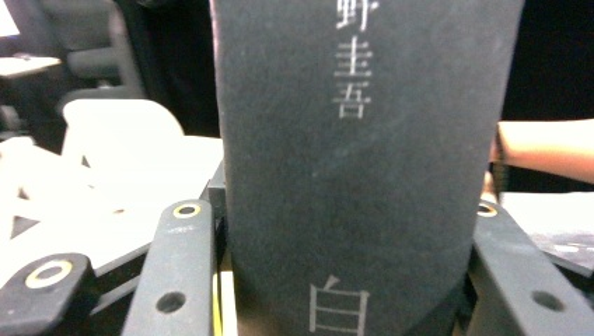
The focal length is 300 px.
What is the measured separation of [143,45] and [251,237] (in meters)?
1.455

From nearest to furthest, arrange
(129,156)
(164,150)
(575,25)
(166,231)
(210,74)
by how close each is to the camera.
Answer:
(166,231)
(164,150)
(129,156)
(575,25)
(210,74)

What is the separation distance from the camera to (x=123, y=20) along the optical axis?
120.5 centimetres

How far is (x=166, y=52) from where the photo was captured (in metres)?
1.277

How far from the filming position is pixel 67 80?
174.6 cm

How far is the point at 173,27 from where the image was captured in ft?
3.957

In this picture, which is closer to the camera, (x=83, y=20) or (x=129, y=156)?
(x=129, y=156)

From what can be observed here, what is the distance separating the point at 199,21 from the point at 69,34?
0.937m

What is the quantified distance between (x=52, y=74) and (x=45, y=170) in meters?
1.823

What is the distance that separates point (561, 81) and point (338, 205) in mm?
784

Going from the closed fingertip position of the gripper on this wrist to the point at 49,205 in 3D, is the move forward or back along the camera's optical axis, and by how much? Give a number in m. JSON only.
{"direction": "forward", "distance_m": 0.233}

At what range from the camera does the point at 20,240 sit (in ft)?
1.361

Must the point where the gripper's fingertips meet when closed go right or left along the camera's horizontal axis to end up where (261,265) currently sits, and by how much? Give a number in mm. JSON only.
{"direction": "left", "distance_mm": 18}

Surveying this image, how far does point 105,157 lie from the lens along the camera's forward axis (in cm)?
40.1

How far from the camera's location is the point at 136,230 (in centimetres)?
40.8

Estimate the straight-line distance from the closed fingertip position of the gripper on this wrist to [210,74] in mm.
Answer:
1286

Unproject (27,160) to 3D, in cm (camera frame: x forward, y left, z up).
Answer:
(32.1, 28.6, 0.8)

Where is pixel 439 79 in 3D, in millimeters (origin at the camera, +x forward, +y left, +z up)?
(45, -22, 13)

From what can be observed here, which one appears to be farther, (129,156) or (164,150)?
(129,156)

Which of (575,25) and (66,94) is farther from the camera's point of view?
(66,94)

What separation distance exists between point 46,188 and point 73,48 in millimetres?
1736

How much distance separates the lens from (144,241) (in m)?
0.387

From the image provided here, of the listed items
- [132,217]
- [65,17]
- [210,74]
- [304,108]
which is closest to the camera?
[304,108]

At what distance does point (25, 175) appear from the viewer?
0.318 meters

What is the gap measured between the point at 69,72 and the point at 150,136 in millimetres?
1824

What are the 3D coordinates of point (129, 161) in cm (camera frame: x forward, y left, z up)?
(40.2, 22.1, 0.8)

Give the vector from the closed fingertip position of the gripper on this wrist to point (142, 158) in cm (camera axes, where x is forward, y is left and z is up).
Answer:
(27.7, 20.8, 1.8)
